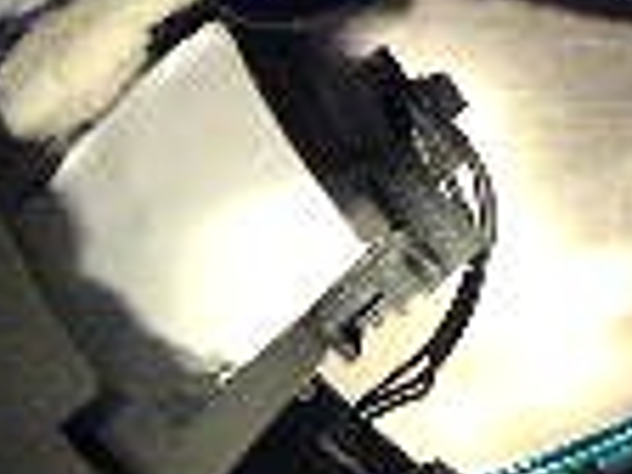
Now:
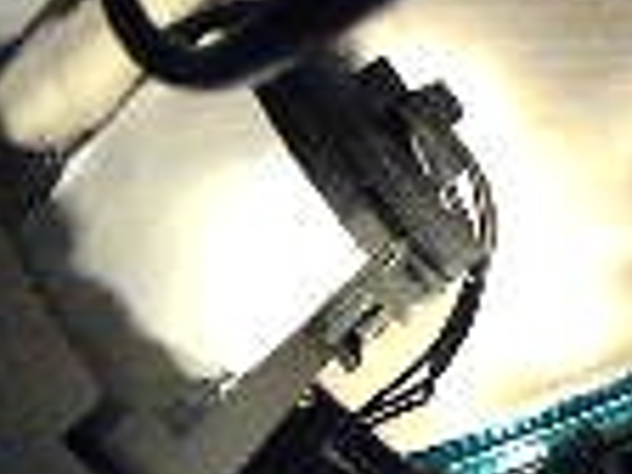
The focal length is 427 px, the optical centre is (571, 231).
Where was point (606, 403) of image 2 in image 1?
[608, 442]
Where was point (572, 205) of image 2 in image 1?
[565, 243]
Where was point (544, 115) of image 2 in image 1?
[533, 150]
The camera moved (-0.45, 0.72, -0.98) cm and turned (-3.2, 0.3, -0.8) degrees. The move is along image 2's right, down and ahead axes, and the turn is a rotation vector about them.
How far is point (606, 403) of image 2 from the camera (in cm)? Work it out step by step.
Match in image 1: (608, 442)
Lens distortion: too large to triangulate
Depth ~ 40.2 cm
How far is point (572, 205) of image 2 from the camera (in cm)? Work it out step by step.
Match in image 1: (565, 243)
Lens distortion: small
Without the rotation = (565, 243) rotated by (3.2, -0.3, 0.8) degrees = (563, 219)
Disparity in y = 219 - 205 = 14 px
Pixels from centre = 219 - 231 = -12 px
Depth = (focal length * move down - pixels from centre * move ahead) / disparity = (427 * 0.72 - (-12) * (-0.98)) / 14 = (307.44 - 11.76) / 14 = 295.68 / 14 = 21.1 cm
